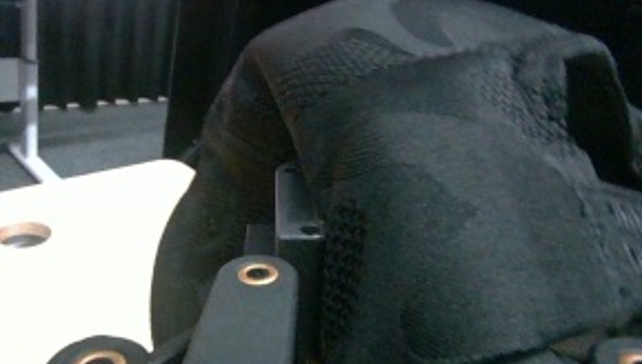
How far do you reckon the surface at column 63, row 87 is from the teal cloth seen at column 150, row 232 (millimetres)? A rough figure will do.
teal cloth not found
